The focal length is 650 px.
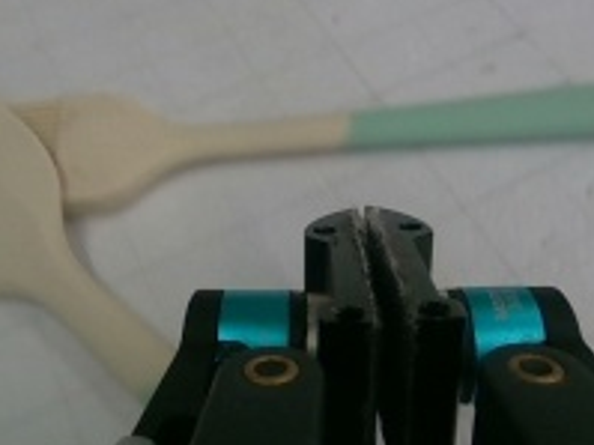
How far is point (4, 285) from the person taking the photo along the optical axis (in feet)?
0.46

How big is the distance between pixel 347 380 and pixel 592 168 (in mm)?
105

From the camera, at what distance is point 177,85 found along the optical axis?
0.560ft

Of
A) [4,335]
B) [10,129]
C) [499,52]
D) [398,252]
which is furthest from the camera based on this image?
[499,52]

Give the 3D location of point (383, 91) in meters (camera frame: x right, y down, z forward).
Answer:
(0.022, -0.034, 0.168)

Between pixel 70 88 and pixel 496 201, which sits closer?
pixel 496 201

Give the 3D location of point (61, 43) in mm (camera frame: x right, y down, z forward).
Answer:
(-65, -49, 180)

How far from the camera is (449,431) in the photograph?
0.08m

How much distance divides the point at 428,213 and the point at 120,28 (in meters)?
0.10

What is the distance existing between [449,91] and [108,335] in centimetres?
10.3

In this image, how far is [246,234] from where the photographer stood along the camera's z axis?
0.15m

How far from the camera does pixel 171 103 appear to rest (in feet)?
0.55

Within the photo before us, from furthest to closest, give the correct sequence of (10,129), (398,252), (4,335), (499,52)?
(499,52) > (10,129) > (4,335) > (398,252)

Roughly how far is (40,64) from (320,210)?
89mm

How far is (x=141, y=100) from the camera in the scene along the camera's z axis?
0.17 meters

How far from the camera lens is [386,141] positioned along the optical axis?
6.15 inches

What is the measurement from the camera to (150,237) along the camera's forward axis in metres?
0.15

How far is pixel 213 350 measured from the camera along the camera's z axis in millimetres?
77

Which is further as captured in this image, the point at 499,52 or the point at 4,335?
the point at 499,52

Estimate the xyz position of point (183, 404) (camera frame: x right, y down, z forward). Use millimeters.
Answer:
(-12, 20, 70)

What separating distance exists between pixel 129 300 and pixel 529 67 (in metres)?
0.12
